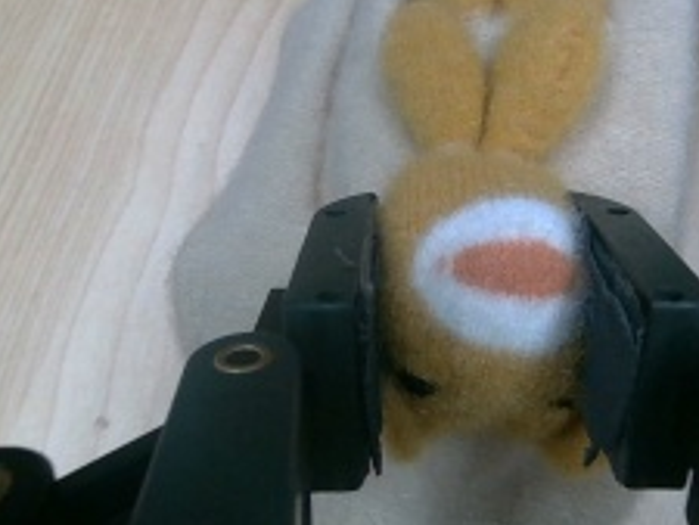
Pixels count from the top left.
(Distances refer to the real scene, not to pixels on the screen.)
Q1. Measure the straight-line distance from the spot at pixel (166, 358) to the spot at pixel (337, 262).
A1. approx. 0.137 meters

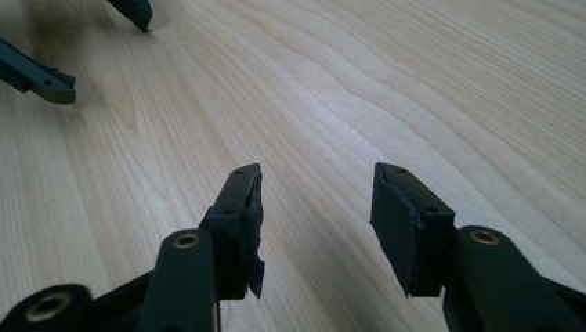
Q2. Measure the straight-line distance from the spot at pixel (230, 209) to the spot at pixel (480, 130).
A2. approx. 0.123 meters

